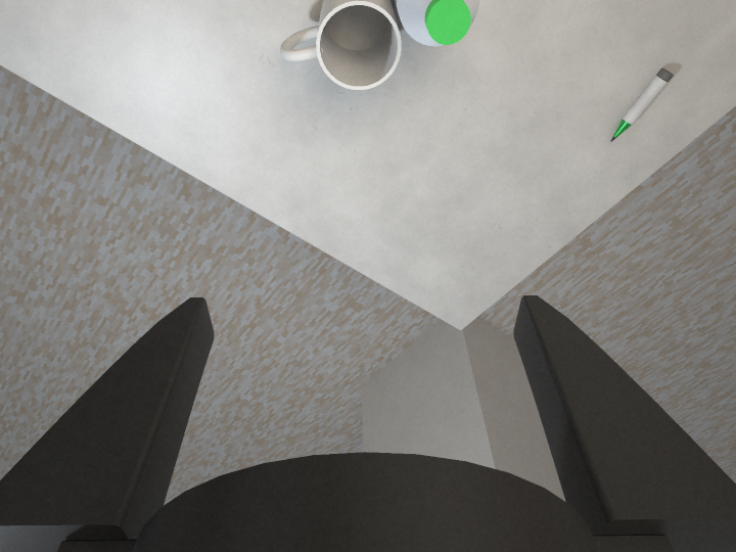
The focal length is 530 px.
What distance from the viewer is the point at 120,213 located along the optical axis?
152.9cm

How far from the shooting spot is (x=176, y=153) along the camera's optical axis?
594 mm

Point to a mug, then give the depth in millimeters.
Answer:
[351, 42], 520 millimeters

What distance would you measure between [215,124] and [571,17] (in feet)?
1.249

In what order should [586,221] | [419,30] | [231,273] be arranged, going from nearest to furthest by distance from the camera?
[419,30], [586,221], [231,273]

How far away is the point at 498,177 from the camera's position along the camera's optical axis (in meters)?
0.626

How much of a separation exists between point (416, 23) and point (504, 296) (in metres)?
1.486

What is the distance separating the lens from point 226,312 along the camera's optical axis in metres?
1.792

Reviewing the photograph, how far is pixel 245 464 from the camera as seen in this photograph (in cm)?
239.7

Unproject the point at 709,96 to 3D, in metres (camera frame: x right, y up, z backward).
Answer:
(0.371, 0.194, -0.571)

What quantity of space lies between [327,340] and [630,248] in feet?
3.452

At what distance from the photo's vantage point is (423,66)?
1.777 feet

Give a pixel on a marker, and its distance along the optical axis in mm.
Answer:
(643, 101), 559 mm

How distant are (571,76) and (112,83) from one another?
476mm

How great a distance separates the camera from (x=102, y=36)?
0.513 metres

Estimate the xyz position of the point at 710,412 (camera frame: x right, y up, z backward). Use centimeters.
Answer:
(146.5, -58.3, -225.2)

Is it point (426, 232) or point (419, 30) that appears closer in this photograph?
point (419, 30)

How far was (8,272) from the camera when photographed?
1.654 m

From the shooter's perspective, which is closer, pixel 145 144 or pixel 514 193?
pixel 145 144
